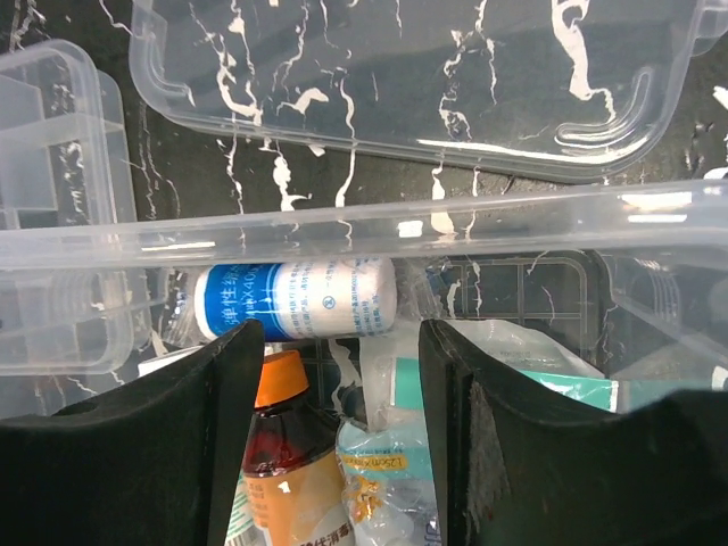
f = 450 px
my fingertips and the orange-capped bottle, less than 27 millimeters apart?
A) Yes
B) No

B) No

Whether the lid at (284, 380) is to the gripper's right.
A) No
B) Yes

A) No

